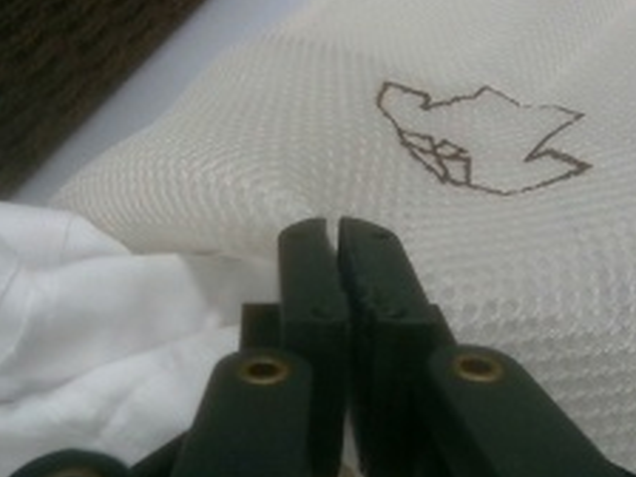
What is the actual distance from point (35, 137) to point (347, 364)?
24.7cm

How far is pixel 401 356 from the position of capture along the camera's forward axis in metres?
0.08

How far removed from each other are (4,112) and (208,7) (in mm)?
125

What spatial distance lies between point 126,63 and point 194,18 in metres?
0.05

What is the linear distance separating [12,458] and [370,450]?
81 millimetres

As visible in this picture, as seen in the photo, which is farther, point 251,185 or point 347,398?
point 251,185

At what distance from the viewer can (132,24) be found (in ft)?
0.96

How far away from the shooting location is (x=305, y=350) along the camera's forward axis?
0.256 feet

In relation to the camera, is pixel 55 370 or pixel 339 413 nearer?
pixel 339 413

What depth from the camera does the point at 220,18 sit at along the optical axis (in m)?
0.32

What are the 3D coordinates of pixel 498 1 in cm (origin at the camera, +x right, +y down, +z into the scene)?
(8.7, -11.5, 30.2)

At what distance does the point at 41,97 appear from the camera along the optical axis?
26.9 cm

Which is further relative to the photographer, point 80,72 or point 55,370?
point 80,72

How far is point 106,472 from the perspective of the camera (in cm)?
5.6

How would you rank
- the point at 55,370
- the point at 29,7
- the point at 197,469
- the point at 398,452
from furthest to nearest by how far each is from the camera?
the point at 29,7
the point at 55,370
the point at 398,452
the point at 197,469

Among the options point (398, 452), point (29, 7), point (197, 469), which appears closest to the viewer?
point (197, 469)

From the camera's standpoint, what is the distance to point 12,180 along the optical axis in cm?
27.6

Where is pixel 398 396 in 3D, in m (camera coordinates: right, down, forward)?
(0.010, 0.019, 0.077)

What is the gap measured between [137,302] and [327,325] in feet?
0.25

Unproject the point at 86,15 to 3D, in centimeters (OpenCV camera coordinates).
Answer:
(-10.4, -10.0, 26.8)

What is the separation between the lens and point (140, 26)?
0.30m

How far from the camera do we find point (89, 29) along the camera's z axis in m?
0.27

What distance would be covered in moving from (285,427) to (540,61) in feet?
0.86
